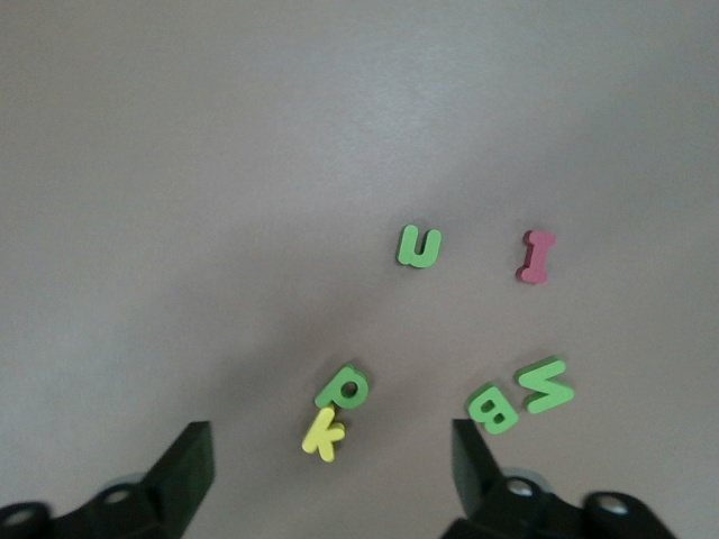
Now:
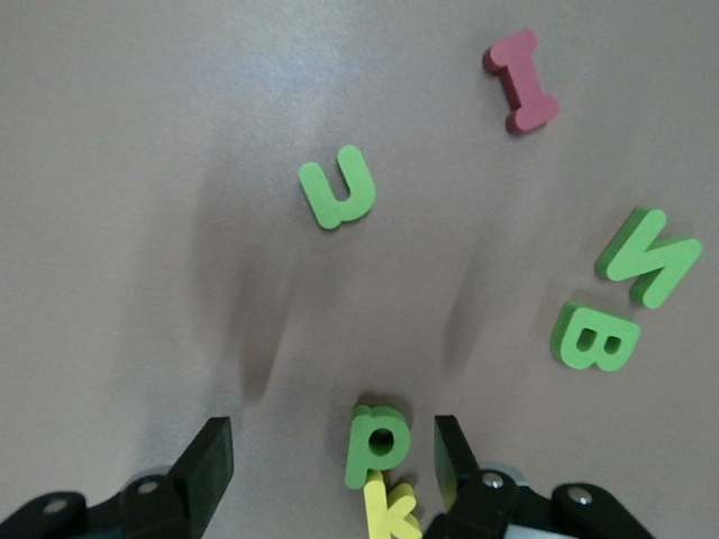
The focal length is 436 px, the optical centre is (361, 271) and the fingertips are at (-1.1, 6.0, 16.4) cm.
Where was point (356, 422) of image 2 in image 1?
[344, 370]
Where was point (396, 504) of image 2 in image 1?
[331, 430]
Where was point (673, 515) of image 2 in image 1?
out of view
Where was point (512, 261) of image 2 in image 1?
[477, 341]
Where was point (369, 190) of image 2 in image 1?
[432, 257]
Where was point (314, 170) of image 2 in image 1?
[414, 230]
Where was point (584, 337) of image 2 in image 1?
[487, 404]
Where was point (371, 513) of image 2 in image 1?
[315, 426]
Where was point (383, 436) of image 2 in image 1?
[349, 389]
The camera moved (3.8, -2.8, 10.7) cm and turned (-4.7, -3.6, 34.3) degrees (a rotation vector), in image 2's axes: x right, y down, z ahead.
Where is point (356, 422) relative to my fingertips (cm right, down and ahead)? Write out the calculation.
Same point in image 1: (344, 370)
Lens distortion: small
Without the rotation = (344, 370) rotated by (4.7, 3.6, -34.3) degrees = (418, 320)
Parallax in y = 320 - 422 = -102 px
Pixels from centre = 320 - 271 = 49 px
Depth = (focal length * move down - pixels from centre * move ahead) / parallax = (436 * (-2.8) - 49 * 10.7) / (-102) = (-1220.8 - 524.3) / (-102) = -1745.1 / (-102) = 17.1 cm
Right of the camera = (x - centre x) * depth / focal length = (356 - 361) * 17.1 / 436 = -0.2 cm
Down from the camera = (y - centre y) * depth / focal length = (422 - 271) * 17.1 / 436 = 5.9 cm
Offset = (right, down, depth) - fingertips = (-0.2, 5.9, 17.1) - (-1.1, 6.0, 16.4) = (0.9, -0.1, 0.7) cm
Would closing now pinch that exact spot? maybe
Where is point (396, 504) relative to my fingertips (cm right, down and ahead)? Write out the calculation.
Same point in image 1: (331, 430)
Lens distortion: small
Without the rotation = (331, 430) rotated by (4.7, 3.6, -34.3) degrees = (440, 375)
Parallax in y = 375 - 504 = -129 px
Pixels from centre = 375 - 271 = 104 px
Depth = (focal length * move down - pixels from centre * move ahead) / parallax = (436 * (-2.8) - 104 * 10.7) / (-129) = (-1220.8 - 1112.8) / (-129) = -2333.6 / (-129) = 18.1 cm
Right of the camera = (x - centre x) * depth / focal length = (396 - 361) * 18.1 / 436 = 1.5 cm
Down from the camera = (y - centre y) * depth / focal length = (504 - 271) * 18.1 / 436 = 9.7 cm
Offset = (right, down, depth) - fingertips = (1.5, 9.7, 18.1) - (-1.1, 6.0, 16.4) = (2.6, 3.7, 1.7) cm
Would closing now pinch that exact spot? no
